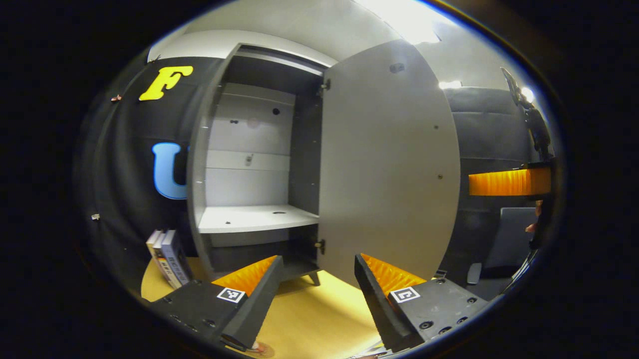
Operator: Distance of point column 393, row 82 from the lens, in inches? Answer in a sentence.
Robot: The distance between the lens and point column 393, row 82 is 10.0 in.
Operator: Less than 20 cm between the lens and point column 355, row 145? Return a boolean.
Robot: False
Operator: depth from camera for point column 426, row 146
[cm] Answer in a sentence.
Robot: The estimated depth of point column 426, row 146 from the camera is 22.1 cm.
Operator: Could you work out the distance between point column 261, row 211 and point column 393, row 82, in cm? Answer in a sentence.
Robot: The segment joining point column 261, row 211 and point column 393, row 82 has a length of 58.1 cm.
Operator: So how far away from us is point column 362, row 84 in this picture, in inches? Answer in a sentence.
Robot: In camera coordinates, point column 362, row 84 has a depth of 12.9 in.
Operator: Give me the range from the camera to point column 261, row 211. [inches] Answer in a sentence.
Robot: The camera is separated from point column 261, row 211 by 20.7 in.
